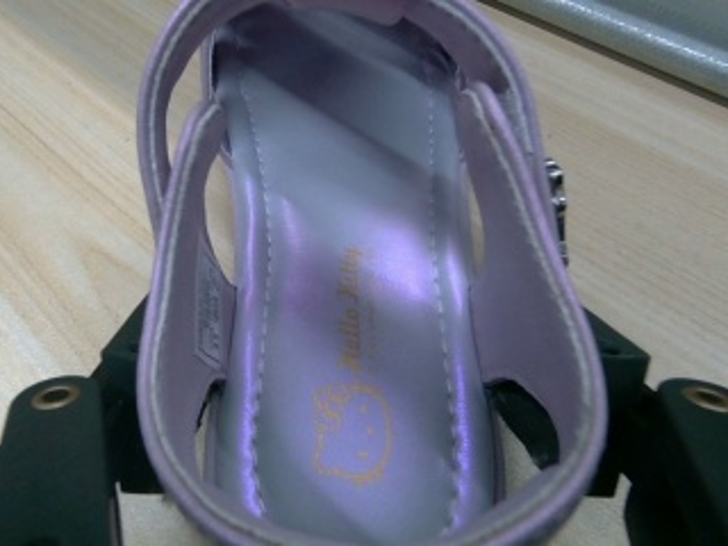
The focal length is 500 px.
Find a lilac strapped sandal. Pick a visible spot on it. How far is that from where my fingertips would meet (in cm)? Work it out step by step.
Where the fingertips would meet: at (343, 301), depth ≈ 11.2 cm
Lilac strapped sandal: at (394, 324), depth ≈ 9.3 cm
Forward = object depth - fingertip depth = 9.3 - 11.2 = -1.9 cm
Right of the fingertips ≈ 0.8 cm
Down from the fingertips ≈ 0.3 cm
Distance = sqrt(forward^2 + right^2 + down^2) = sqrt((-1.9)^2 + 0.8^2 + 0.3^2) = 2.1 cm
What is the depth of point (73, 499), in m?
0.049
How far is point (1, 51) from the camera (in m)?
0.170
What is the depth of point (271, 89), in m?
0.115
